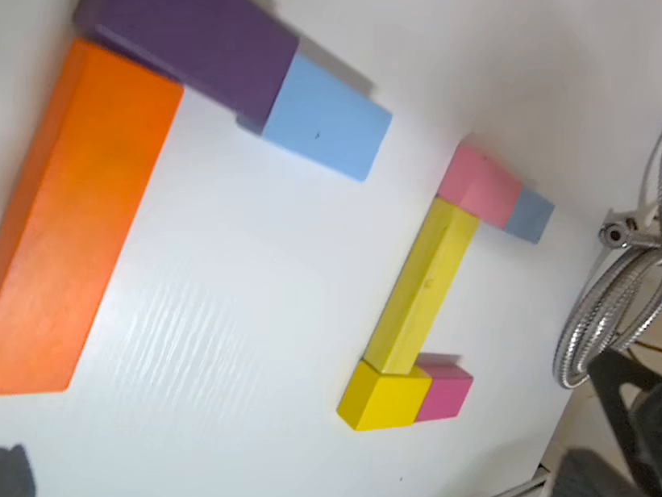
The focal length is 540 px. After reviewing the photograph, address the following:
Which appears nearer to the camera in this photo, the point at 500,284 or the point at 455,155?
the point at 455,155

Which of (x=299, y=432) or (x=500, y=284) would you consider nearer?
(x=299, y=432)

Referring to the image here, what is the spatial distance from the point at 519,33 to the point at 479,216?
0.302 feet

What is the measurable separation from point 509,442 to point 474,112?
366 millimetres

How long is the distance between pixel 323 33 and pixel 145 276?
99 millimetres

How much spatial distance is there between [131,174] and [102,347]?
61 mm

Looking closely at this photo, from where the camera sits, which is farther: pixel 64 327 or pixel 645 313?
pixel 645 313

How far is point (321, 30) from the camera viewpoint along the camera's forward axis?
0.183 metres

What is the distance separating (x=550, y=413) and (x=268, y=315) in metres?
0.480

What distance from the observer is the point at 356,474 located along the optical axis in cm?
34.4

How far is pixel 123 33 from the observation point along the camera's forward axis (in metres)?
0.122

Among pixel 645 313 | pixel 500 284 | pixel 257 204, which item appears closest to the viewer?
pixel 257 204

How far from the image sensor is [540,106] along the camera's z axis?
325 millimetres

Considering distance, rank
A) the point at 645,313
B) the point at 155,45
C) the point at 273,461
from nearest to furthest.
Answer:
the point at 155,45
the point at 273,461
the point at 645,313

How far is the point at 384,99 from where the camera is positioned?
8.77 inches

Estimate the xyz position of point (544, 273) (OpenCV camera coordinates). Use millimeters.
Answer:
(164, 15, 438)

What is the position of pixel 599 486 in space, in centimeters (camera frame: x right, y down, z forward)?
(4.1, 3.3, 9.1)

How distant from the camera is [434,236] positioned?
280mm

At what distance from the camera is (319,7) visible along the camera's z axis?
17.9 cm

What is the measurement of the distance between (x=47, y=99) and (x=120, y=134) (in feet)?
0.066

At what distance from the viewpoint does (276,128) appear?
6.66 inches

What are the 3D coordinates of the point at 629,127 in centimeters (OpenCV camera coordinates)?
(24.2, -9.5, 45.0)

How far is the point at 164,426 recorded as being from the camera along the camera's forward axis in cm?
21.0
